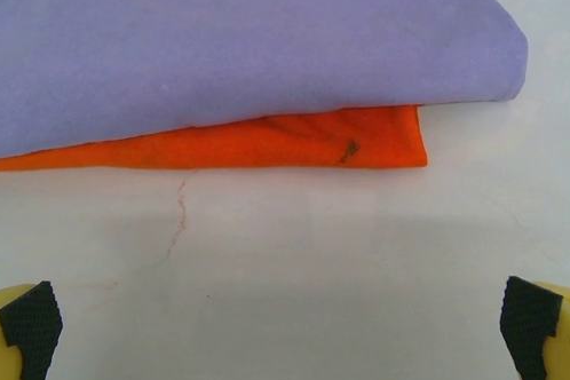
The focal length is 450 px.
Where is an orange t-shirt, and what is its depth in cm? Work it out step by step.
Position in the image: (246, 144)
Endpoints: (25, 154), (421, 136)
Apparent size = √((421 - 25)² + (154 - 136)²) = 396 px
Actual size ≈ 17.2 cm
Depth = focal length × actual size / apparent size = 450 × 17.2 / 396 = 19.5 cm
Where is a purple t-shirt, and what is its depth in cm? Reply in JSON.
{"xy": [212, 14], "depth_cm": 21.3}
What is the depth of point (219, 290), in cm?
16.3
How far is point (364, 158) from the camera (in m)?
0.182
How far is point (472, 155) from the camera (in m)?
0.185
